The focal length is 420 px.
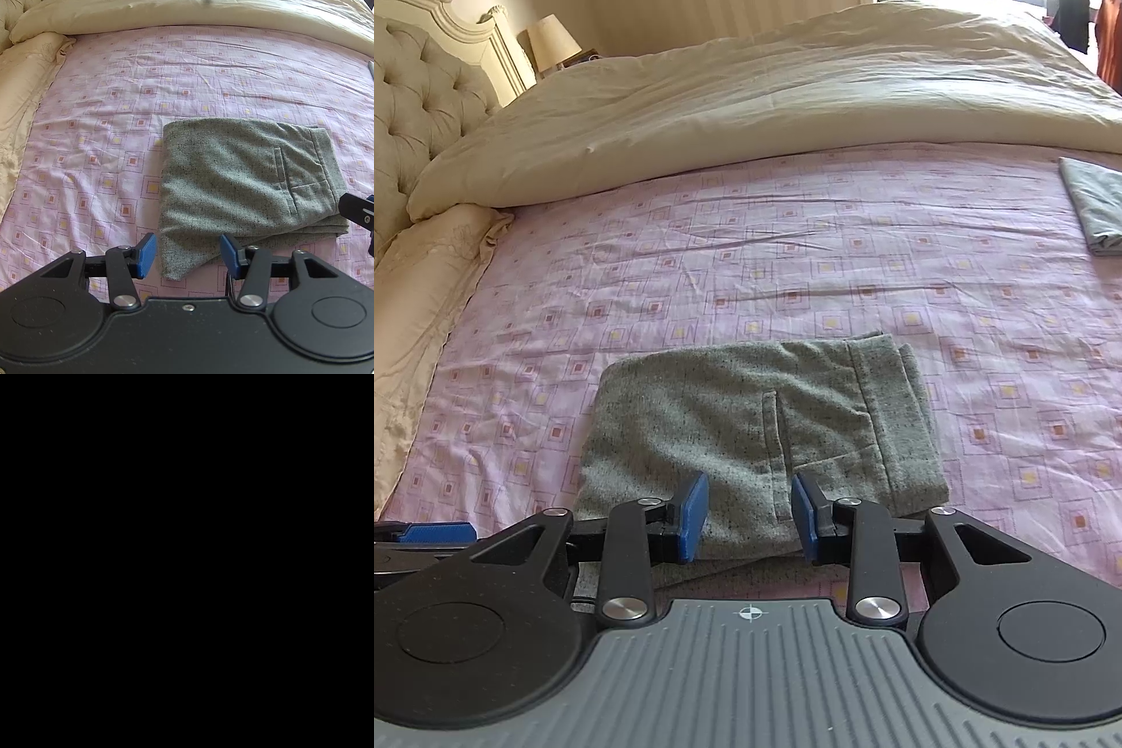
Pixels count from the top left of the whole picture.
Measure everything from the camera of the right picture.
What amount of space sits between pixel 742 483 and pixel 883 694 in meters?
0.27

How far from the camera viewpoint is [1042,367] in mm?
351

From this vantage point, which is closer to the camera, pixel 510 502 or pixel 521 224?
pixel 510 502

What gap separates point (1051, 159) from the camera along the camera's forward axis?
55.8 cm

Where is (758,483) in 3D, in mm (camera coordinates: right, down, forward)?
(8, 79, 306)

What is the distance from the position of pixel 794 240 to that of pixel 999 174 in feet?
1.24

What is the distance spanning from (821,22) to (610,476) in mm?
1300

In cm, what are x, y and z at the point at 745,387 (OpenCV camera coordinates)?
(-0.2, 1.1, 35.5)

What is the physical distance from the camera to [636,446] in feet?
1.17

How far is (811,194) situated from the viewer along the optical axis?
1.941ft

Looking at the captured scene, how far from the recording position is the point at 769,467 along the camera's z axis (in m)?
0.32

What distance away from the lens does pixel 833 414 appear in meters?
0.33

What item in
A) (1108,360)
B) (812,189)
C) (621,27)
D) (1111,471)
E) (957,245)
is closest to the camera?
(1111,471)

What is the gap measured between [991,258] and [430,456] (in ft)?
2.53

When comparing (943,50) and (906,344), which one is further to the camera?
(943,50)

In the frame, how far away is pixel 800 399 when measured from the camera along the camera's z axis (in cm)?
33.8

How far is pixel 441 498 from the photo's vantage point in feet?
1.36
